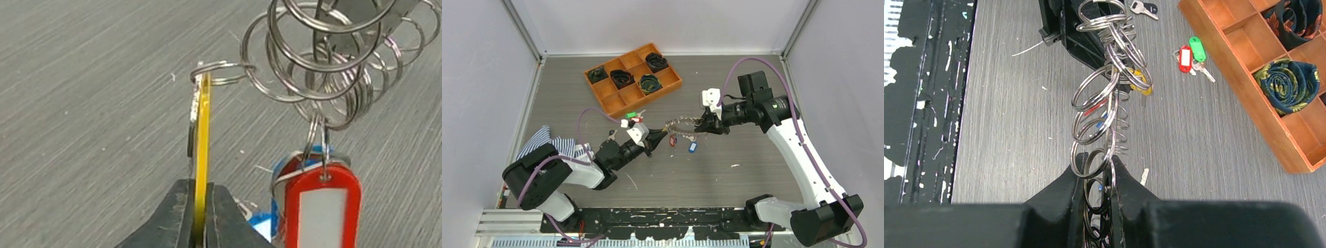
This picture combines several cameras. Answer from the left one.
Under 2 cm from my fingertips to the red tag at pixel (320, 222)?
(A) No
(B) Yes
(A) No

